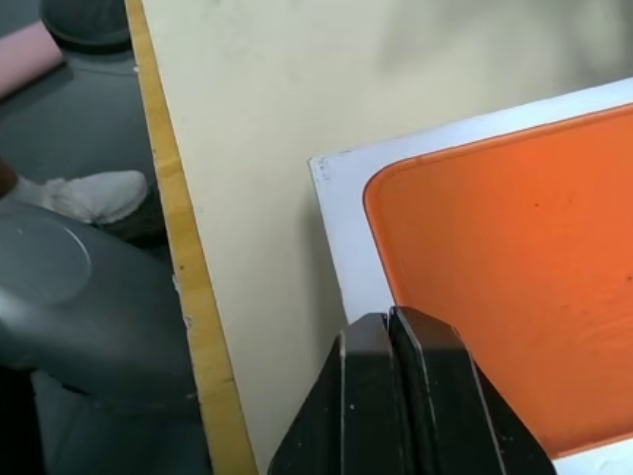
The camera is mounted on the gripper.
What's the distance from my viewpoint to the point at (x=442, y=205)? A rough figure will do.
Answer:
12 cm
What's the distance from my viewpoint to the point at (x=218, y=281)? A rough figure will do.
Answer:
16 cm
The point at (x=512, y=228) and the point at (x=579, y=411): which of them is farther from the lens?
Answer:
the point at (x=512, y=228)
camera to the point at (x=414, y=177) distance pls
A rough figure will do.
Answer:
12 cm
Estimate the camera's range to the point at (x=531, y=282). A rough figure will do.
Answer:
10 cm
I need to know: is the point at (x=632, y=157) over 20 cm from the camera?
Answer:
no
